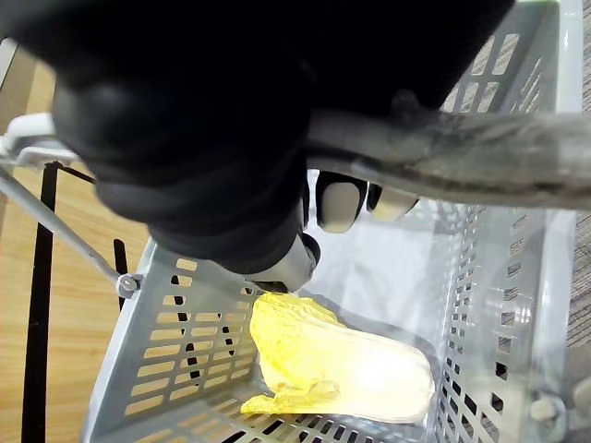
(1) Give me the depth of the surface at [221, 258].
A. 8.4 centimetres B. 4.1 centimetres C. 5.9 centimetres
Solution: A.
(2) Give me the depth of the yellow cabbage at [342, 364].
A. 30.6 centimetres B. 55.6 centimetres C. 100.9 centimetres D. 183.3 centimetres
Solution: A.
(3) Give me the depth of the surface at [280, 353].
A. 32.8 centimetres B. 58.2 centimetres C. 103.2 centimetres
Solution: A.
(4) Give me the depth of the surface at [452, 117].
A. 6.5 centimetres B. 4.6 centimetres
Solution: A.
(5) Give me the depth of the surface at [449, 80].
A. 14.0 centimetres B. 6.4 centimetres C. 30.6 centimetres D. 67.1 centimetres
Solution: B.
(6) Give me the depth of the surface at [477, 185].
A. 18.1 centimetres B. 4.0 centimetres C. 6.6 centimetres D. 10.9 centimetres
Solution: C.
